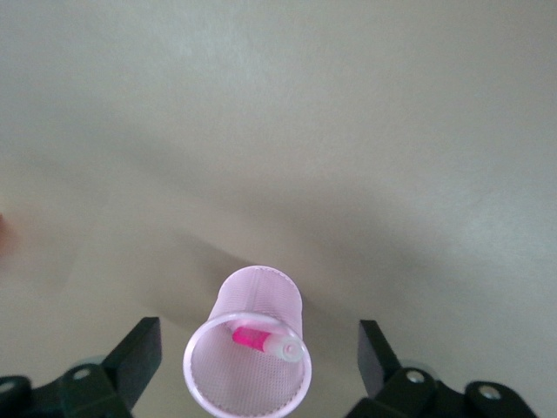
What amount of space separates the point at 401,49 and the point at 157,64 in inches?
7.91

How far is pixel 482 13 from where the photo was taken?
263mm

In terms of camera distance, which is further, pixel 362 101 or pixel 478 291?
pixel 478 291

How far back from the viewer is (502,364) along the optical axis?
12.97 inches

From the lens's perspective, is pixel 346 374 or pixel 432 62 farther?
pixel 346 374

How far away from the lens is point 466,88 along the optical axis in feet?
0.90

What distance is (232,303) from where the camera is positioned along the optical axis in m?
0.25

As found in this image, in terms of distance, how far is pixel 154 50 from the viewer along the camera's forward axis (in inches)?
10.88

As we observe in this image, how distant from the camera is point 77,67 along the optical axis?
0.28 metres

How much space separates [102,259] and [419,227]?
29.6cm

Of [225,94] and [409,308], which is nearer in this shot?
[225,94]

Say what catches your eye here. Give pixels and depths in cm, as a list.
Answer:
- cup (261,292): 26.6 cm
- marker (254,336): 29.5 cm

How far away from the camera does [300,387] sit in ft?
0.77

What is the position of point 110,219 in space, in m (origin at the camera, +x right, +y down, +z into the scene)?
(-0.157, 0.006, 0.308)

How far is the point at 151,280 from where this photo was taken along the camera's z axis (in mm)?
320

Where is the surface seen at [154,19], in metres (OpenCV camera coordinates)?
(-0.103, -0.157, 0.271)

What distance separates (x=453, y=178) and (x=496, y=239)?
7.1 centimetres
